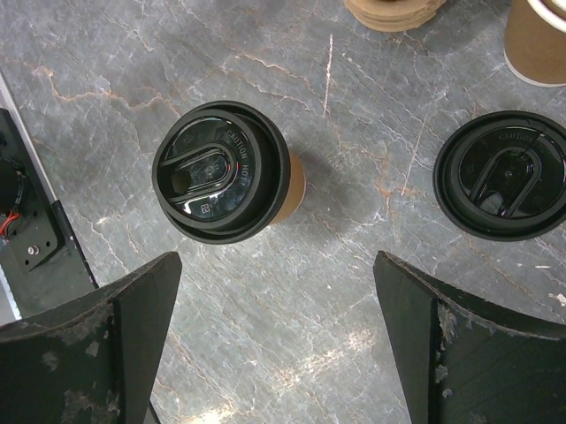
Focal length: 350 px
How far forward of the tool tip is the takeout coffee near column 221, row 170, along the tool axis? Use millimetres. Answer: 69 mm or so.
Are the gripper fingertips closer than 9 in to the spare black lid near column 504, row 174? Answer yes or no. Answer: Yes.
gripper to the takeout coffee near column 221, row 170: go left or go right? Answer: That's left.
